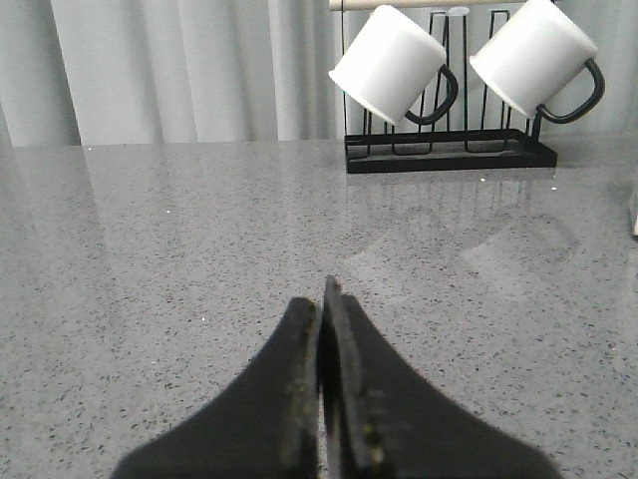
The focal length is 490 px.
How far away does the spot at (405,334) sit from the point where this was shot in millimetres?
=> 265
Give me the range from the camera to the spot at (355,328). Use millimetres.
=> 94
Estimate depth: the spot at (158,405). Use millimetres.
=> 225
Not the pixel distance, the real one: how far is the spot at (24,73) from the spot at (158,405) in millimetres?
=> 640
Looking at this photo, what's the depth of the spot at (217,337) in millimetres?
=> 271
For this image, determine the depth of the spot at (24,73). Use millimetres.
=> 687
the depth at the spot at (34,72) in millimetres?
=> 689
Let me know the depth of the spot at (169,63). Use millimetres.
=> 685
